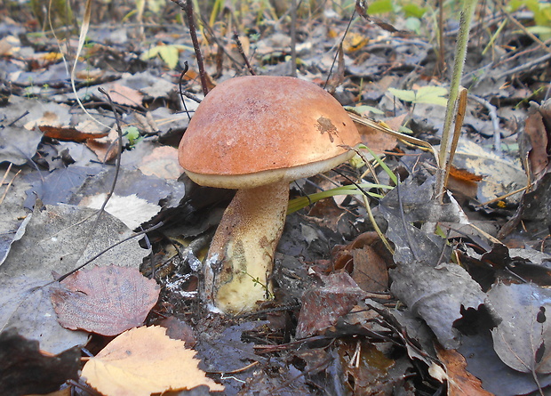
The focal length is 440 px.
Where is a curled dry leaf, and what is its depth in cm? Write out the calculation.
Location: (105, 300)
Edge pixels: (53, 305), (158, 294)
Size in pixels = √((158 − 53)² + (305 − 294)²) = 106 px
Real size ≈ 4.1 cm
Depth = focal length × real size / size in pixels = 440 × 4.1 / 106 = 17.0 cm
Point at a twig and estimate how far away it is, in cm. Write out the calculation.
Location: (107, 250)
Edge pixels: (45, 285), (162, 222)
Size in pixels = √((162 − 45)² + (285 − 222)²) = 133 px
Real size ≈ 5.8 cm
Depth = focal length × real size / size in pixels = 440 × 5.8 / 133 = 19.2 cm
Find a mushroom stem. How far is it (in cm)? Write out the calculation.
Location: (246, 248)
Edge pixels: (223, 311), (269, 184)
Size in pixels = √((269 − 223)² + (311 − 184)²) = 135 px
Real size ≈ 6.3 cm
Depth = focal length × real size / size in pixels = 440 × 6.3 / 135 = 20.5 cm
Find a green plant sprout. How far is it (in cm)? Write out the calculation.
Location: (346, 189)
Edge pixels: (287, 209), (389, 168)
Size in pixels = √((389 − 287)² + (209 − 168)²) = 110 px
Real size ≈ 5.6 cm
Depth = focal length × real size / size in pixels = 440 × 5.6 / 110 = 22.4 cm
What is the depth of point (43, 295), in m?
0.168
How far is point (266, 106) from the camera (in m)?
0.179
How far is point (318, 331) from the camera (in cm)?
16.0
